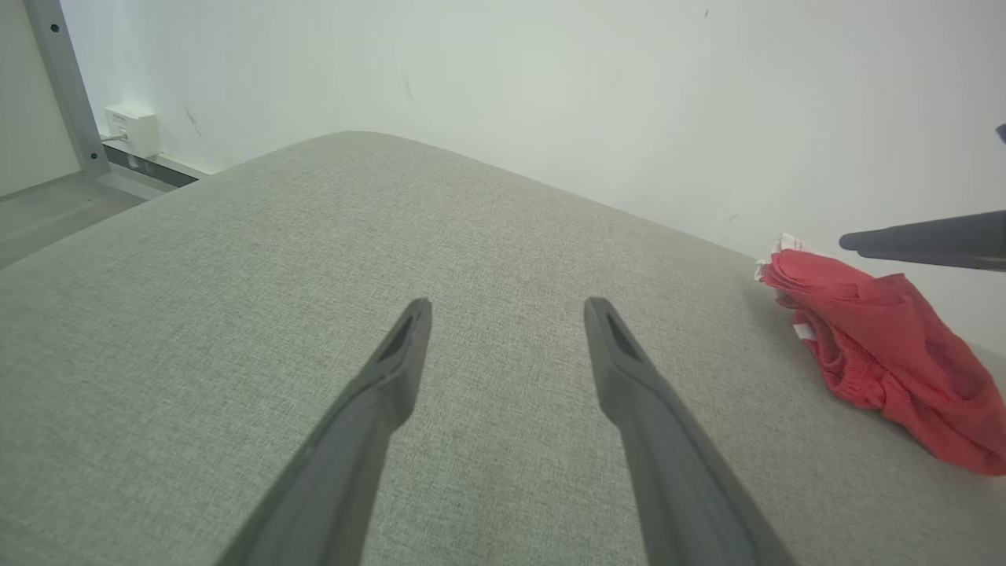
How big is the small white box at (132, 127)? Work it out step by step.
True size ~ 10.5 cm
Endpoints: (128, 104), (137, 156)
Size in the image = sqrt((137 - 128)**2 + (156 - 104)**2) = 53 px
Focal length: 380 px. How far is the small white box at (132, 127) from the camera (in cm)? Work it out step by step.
Depth = focal length * true size / size in the image = 380 * 10.5 / 53 = 75.3 cm
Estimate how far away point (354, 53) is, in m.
0.602
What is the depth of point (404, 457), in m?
0.180
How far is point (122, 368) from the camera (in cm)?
17.8
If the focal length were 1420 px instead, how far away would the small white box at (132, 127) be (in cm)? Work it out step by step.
Depth = focal length * true size / size in the image = 1420 * 10.5 / 53 = 281.3 cm
